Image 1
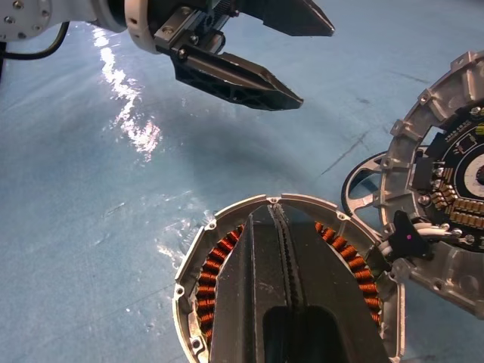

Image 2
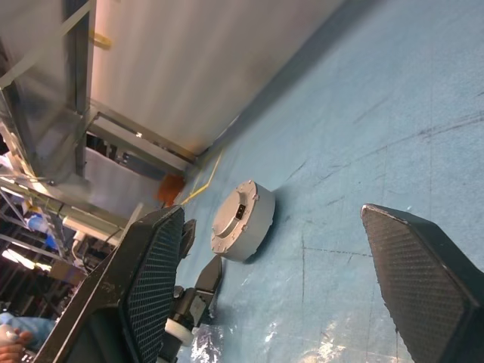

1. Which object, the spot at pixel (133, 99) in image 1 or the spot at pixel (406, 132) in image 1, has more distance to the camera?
My answer is the spot at pixel (133, 99) in image 1.
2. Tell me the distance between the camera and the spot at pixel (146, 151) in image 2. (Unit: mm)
Estimated at 1108 millimeters.
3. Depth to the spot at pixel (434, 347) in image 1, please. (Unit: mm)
Roughly 134 millimeters.
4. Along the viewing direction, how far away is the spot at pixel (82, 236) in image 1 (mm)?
The camera is 185 millimeters from the spot at pixel (82, 236) in image 1.
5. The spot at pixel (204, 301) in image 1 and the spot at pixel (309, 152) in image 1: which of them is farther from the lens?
Farther: the spot at pixel (309, 152) in image 1
